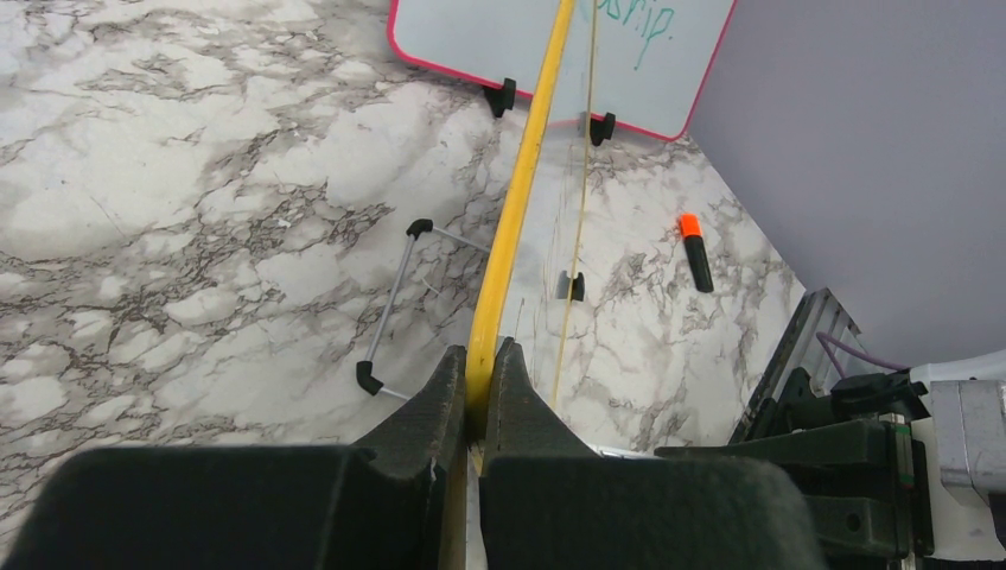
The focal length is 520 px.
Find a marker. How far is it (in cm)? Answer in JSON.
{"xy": [689, 220], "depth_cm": 66.2}
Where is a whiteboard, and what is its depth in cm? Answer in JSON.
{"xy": [476, 40], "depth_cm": 50.8}
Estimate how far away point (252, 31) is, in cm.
42.8
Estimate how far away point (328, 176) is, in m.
0.408
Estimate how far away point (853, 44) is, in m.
0.654
